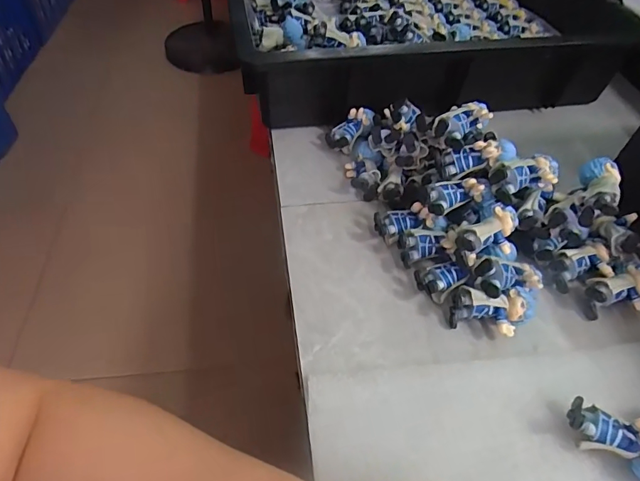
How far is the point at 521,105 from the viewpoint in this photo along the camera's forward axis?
528 millimetres

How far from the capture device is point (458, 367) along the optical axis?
0.316 meters

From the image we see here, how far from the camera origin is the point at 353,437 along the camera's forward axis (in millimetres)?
281

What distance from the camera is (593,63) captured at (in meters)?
0.476

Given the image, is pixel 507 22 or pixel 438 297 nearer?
pixel 438 297

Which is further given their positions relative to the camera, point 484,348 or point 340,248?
point 340,248

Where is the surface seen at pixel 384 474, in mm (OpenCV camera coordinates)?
(39, 140, 268)

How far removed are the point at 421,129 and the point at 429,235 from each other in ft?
0.336

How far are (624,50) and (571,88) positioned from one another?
59mm

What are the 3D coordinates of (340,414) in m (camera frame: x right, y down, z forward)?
(0.013, 0.113, 0.289)

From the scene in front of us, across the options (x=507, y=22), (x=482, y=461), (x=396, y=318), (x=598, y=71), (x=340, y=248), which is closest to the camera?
(x=482, y=461)

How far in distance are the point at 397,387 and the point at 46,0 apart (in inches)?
99.17

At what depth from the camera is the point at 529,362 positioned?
0.323 metres

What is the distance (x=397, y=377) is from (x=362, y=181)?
0.598ft

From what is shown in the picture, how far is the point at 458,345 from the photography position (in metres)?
0.330

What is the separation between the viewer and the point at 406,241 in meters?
0.369

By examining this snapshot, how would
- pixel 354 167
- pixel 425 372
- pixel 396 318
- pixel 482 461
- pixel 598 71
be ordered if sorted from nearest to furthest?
pixel 482 461 < pixel 425 372 < pixel 396 318 < pixel 354 167 < pixel 598 71

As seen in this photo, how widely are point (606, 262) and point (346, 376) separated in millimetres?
235

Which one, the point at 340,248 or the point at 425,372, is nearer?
the point at 425,372

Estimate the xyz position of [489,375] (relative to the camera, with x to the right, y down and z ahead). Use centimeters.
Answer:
(11.9, 9.5, 31.4)

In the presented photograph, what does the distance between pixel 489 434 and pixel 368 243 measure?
0.574ft

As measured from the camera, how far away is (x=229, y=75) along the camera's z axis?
7.290 feet

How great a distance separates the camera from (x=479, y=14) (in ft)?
2.097
